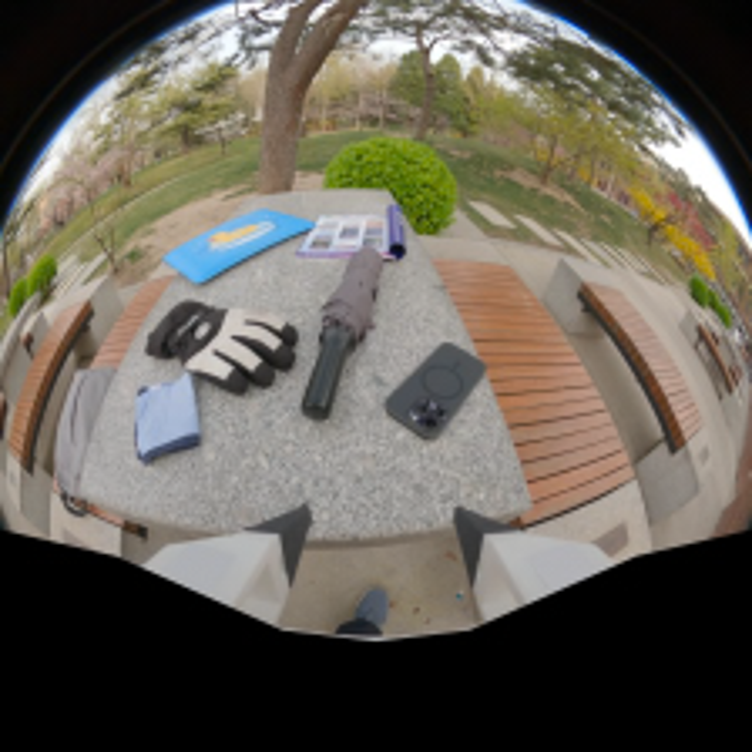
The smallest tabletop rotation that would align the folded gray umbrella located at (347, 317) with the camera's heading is 8°.
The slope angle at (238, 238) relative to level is 5°.
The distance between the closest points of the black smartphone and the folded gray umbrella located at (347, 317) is 55 mm.
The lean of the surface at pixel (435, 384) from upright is 88°.
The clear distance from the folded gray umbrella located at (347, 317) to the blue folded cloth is 123 mm.
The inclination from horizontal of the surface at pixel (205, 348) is 12°.
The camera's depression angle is 49°.
